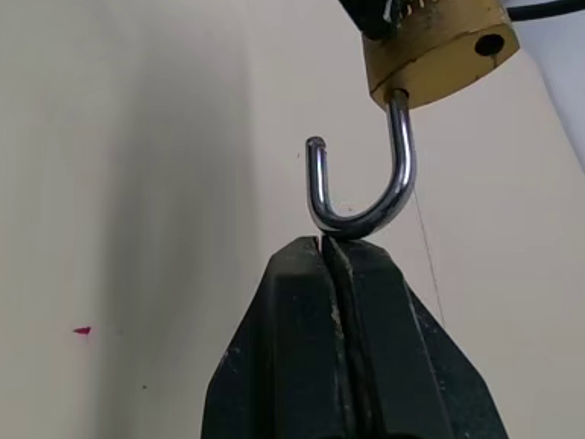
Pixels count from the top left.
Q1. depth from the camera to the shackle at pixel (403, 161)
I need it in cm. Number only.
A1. 9.8

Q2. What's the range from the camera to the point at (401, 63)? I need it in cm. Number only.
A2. 10.5

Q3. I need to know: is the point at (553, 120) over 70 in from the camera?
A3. No

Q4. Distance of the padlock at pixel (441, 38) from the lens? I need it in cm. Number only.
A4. 10.2

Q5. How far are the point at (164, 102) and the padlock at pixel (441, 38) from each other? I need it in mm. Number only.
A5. 188

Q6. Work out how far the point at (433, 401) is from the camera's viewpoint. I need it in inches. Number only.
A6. 2.4

